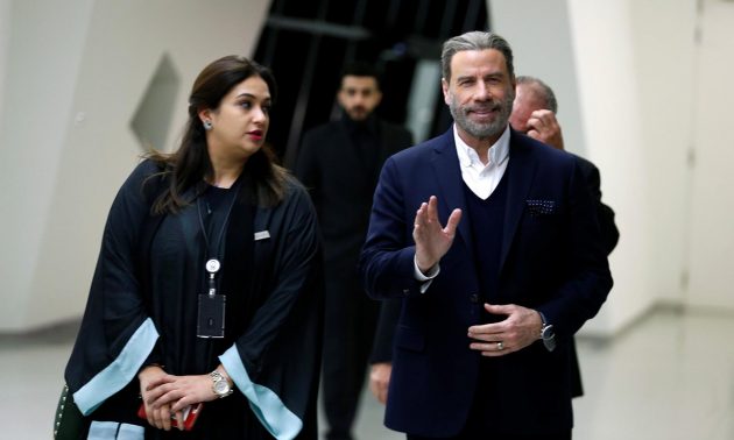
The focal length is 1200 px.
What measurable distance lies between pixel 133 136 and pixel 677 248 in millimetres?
4416

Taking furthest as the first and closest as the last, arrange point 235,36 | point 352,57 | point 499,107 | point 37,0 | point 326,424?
point 352,57, point 235,36, point 37,0, point 326,424, point 499,107

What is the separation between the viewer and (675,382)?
8.82 meters

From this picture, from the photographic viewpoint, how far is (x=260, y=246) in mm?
3562

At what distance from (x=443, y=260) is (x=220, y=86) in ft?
2.96

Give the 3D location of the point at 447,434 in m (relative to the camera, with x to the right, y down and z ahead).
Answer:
(0.22, 0.59, 3.30)

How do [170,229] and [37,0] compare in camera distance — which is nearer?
[170,229]

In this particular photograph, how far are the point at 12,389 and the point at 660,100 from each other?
5.35 metres

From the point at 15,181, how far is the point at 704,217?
16.7 feet

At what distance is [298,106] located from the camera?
17266 mm

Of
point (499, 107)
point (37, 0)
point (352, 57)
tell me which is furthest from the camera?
point (352, 57)

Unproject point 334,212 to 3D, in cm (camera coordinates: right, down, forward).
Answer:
(-18, -4, 684)

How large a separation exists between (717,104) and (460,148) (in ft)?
18.7

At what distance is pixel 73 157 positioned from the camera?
29.1 feet

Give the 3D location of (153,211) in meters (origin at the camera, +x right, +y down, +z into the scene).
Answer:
(-0.64, -0.03, 3.59)

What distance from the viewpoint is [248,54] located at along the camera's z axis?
1141cm

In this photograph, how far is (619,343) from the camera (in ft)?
34.1

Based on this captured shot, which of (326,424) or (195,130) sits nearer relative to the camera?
(195,130)

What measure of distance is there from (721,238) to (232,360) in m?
6.00

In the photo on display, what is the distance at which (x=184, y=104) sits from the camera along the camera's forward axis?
10414mm

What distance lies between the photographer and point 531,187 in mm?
3344

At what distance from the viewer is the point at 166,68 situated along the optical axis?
10.1 meters
